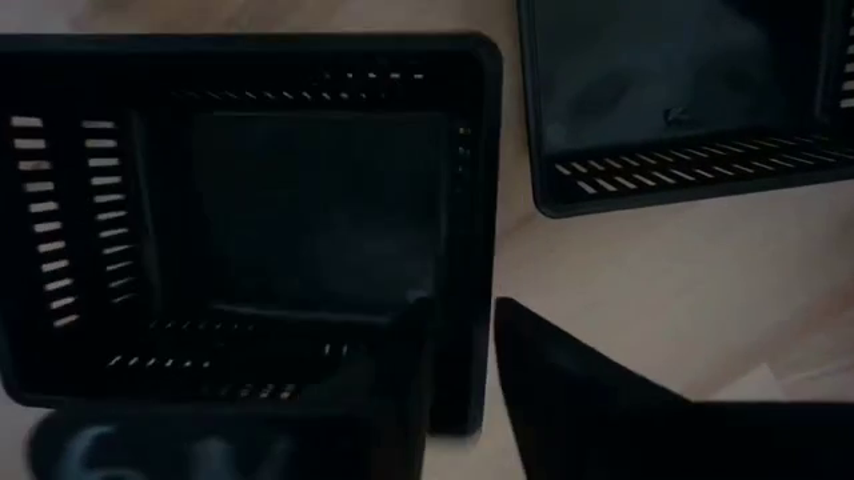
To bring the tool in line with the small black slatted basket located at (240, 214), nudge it left.
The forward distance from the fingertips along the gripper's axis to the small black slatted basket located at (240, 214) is 3.0 inches.
